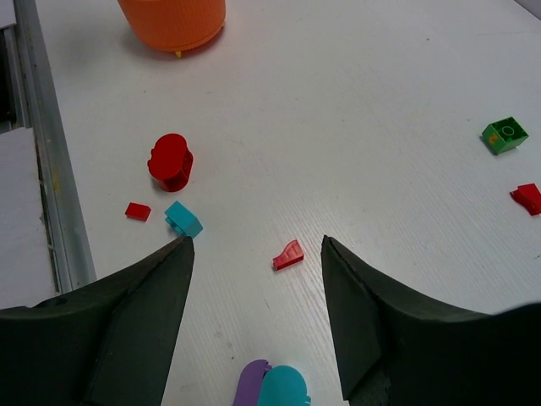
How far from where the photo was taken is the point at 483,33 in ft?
1.600

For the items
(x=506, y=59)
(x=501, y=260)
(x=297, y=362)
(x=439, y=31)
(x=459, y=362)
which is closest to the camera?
(x=459, y=362)

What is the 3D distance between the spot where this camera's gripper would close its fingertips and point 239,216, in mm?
231

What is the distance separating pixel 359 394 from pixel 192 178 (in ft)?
1.137

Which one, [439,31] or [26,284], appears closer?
[26,284]

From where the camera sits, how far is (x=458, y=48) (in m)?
0.476

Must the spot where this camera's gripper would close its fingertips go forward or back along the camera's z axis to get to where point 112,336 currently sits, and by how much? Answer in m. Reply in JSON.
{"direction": "back", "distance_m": 0.073}

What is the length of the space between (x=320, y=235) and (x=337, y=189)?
62 millimetres

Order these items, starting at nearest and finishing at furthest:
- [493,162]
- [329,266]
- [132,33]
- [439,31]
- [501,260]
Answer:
1. [329,266]
2. [501,260]
3. [493,162]
4. [439,31]
5. [132,33]

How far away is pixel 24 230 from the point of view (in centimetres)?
37.9

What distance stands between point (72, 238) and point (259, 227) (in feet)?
0.718

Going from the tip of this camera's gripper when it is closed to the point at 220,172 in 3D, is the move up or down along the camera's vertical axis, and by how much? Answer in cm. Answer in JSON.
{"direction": "up", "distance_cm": 6.0}

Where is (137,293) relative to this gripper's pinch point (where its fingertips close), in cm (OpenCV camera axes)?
(-3.0, 0.6, -6.0)

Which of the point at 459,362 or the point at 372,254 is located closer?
the point at 459,362

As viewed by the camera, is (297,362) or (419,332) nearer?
(419,332)

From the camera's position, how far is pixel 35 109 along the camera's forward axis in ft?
1.543

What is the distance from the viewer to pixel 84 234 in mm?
379

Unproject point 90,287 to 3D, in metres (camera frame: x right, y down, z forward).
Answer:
(-0.049, 0.022, 0.090)

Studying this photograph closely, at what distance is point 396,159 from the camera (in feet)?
1.314

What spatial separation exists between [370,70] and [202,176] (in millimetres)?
281

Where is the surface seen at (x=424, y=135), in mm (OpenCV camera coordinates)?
(193, -91, 414)

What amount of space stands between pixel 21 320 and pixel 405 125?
0.445 metres

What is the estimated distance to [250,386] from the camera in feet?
0.902

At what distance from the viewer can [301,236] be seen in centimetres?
36.4

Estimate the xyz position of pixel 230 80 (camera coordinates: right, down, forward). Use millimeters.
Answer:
(-58, -182, 471)

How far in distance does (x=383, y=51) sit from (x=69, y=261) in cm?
50.0

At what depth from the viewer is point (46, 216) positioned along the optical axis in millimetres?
390
